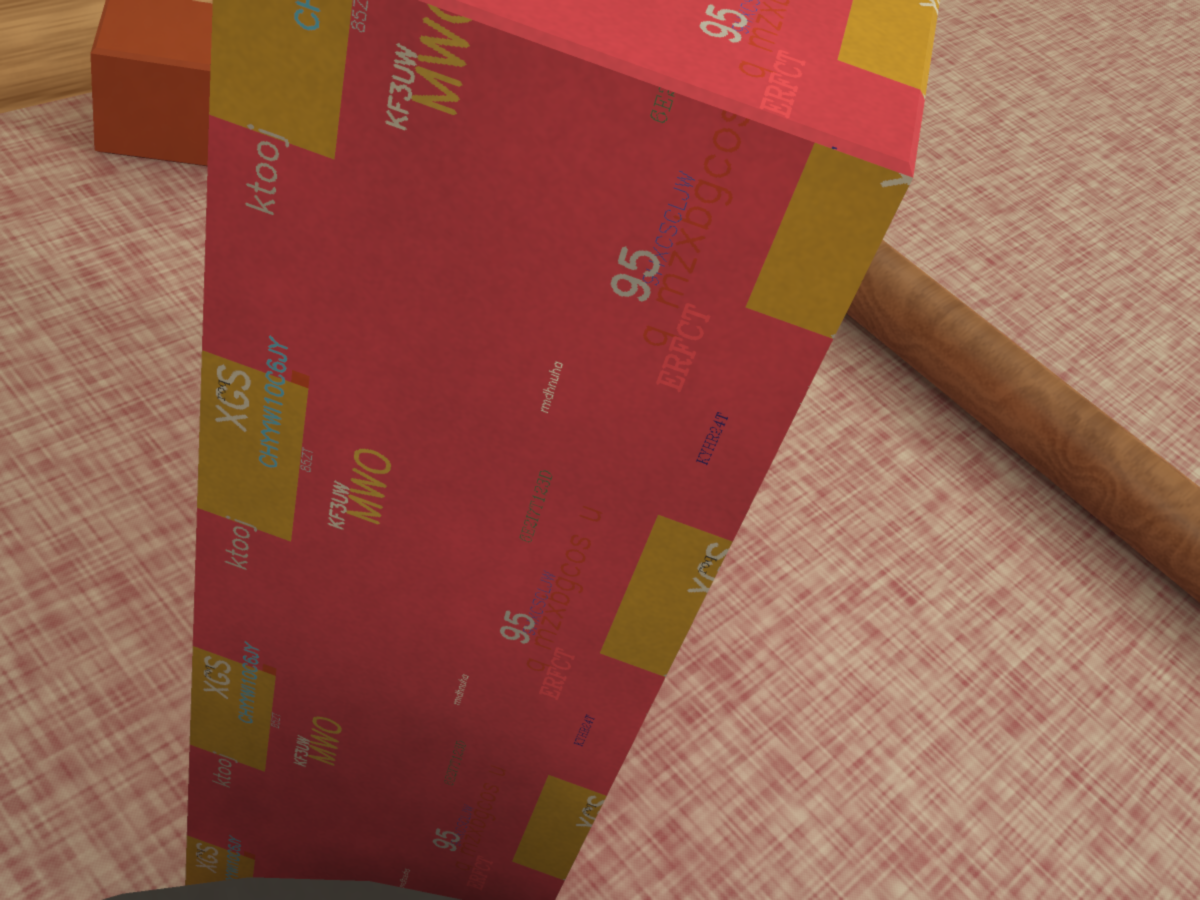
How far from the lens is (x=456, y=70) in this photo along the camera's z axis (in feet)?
0.39

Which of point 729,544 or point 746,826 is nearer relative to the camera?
point 729,544

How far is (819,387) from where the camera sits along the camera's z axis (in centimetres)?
40.3

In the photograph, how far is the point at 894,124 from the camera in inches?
4.68

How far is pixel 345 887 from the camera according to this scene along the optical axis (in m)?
0.17

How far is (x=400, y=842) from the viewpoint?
8.62 inches

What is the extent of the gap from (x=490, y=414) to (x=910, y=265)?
0.29 metres

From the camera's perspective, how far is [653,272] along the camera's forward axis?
129 millimetres

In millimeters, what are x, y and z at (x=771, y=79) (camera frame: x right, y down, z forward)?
(15, -33, 119)

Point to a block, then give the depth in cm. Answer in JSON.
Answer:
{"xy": [153, 79], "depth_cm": 38.0}

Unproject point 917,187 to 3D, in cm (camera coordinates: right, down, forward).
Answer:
(11.8, -9.8, 49.4)

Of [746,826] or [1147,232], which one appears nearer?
[746,826]

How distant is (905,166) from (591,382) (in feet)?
0.14

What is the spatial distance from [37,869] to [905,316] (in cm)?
27.9

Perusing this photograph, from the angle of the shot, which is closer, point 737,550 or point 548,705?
point 548,705

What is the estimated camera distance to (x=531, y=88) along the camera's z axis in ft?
0.39

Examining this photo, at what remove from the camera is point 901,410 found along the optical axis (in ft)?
1.33

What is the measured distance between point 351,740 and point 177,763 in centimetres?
9.0
